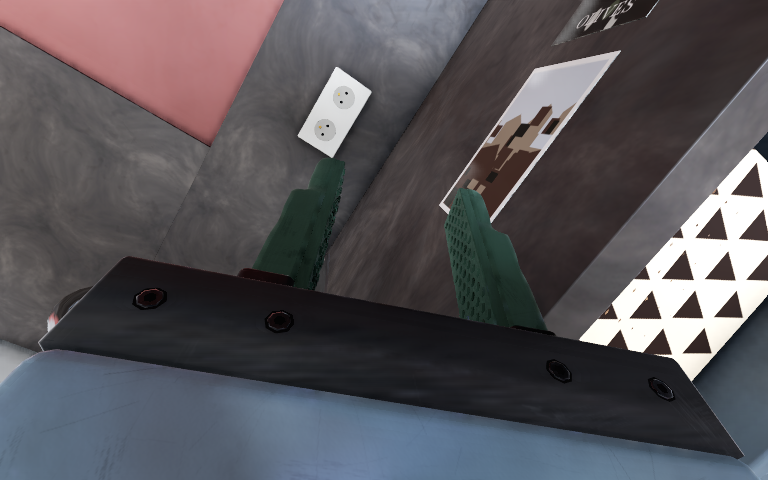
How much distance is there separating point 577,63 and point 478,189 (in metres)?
0.112

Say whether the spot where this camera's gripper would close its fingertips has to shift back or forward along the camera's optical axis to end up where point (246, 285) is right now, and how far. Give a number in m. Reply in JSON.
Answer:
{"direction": "back", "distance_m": 0.088}

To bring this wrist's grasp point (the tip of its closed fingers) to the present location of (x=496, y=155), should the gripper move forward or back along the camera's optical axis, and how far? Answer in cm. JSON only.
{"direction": "forward", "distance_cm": 14.6}

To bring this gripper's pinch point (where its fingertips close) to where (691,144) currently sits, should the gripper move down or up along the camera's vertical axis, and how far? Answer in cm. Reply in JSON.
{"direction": "up", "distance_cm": 2.0}

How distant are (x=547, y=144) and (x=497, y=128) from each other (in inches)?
3.67

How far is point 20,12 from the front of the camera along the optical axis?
1.959 ft

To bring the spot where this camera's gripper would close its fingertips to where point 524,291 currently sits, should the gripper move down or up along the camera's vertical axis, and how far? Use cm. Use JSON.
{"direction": "down", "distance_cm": 3.4}

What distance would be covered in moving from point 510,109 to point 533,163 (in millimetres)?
103

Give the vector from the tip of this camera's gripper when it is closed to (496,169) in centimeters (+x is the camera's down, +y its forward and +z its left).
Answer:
(-3.7, 13.3, -8.4)

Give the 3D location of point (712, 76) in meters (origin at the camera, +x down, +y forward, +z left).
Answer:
(-0.071, 0.154, -0.142)

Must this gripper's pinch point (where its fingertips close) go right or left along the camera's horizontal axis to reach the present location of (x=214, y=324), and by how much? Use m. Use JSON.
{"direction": "left", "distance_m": 0.033}

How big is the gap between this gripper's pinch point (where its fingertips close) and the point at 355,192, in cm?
61.3

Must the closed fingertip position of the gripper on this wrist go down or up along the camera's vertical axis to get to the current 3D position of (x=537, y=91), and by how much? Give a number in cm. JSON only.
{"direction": "up", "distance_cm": 10.2}

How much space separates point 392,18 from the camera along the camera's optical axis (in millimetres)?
652

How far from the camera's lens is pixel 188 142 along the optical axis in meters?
0.686

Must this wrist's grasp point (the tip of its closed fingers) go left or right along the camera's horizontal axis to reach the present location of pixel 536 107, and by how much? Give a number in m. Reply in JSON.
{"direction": "right", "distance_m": 0.114}

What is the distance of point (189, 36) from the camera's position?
0.635 meters

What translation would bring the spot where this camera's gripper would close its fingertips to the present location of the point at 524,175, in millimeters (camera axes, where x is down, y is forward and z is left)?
(-25, 92, -91)

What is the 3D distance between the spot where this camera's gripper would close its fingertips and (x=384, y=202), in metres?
0.412

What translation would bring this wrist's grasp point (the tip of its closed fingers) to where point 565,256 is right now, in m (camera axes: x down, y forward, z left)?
(0.027, 0.023, -0.084)
